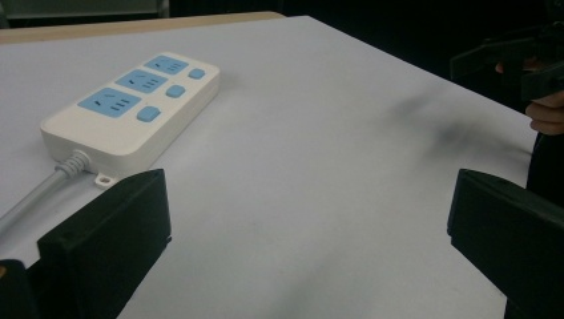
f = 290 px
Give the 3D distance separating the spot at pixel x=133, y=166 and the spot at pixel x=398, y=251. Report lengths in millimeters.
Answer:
205 millimeters.
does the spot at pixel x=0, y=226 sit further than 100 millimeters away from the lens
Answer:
Yes.
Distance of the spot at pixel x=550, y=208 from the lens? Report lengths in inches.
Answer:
2.5 inches.
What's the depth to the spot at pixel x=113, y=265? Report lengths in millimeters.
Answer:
63 millimeters.
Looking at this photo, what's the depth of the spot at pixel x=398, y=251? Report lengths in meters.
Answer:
0.220 meters.
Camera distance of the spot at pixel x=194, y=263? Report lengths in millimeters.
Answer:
178 millimeters.
